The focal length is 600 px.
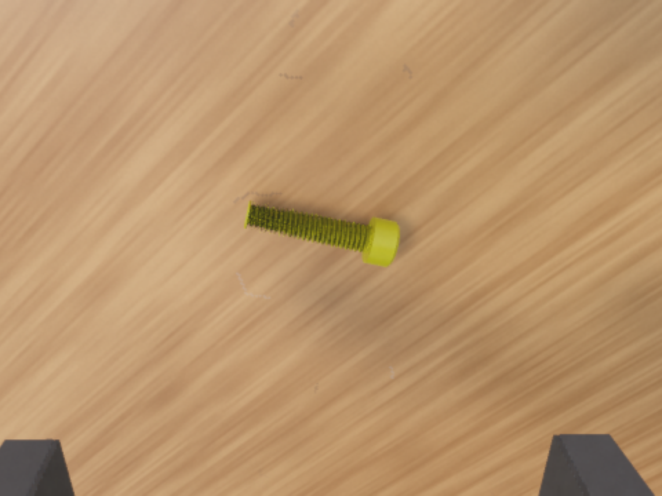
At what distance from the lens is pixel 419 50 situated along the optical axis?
0.143 meters

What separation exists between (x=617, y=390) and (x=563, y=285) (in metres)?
0.046

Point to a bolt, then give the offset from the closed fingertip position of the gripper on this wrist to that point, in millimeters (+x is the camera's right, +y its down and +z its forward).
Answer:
(331,232), offset (4, -41, 58)

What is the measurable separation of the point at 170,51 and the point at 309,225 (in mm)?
54

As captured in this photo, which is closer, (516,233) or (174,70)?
(174,70)

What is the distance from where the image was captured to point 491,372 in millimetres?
190

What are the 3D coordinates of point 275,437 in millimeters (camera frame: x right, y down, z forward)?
(-19, 64, 202)

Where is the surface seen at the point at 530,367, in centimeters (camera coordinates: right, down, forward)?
(6.1, 3.7, 19.0)

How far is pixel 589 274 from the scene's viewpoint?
6.85 inches

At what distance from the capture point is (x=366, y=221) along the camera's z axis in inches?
6.45

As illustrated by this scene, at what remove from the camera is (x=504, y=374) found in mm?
191

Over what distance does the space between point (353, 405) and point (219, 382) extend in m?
0.044

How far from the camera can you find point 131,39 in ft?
0.456

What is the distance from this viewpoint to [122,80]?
14.3 cm

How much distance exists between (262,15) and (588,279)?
114mm

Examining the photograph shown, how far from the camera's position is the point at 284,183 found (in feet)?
0.518
